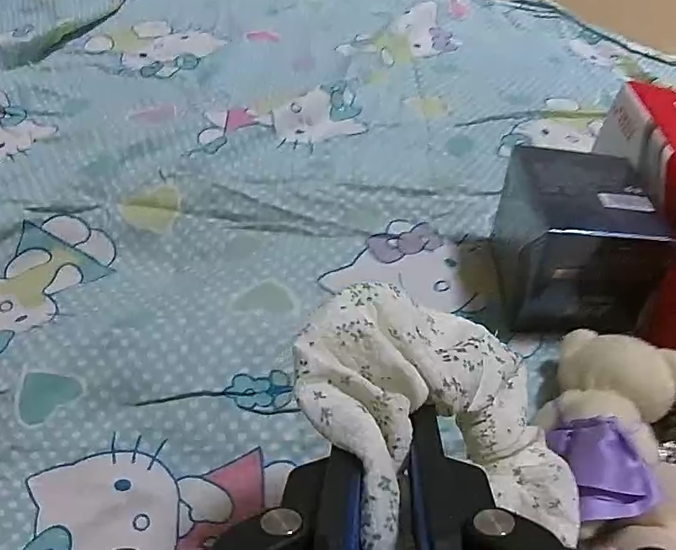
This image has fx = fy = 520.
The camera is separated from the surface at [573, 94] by 40.9 centimetres.
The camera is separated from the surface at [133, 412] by 20.5 centimetres.
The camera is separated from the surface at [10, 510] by 16.9 centimetres.
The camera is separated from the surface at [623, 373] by 19.6 centimetres.
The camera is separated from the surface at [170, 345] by 22.2 centimetres.
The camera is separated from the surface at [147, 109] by 33.8 centimetres.
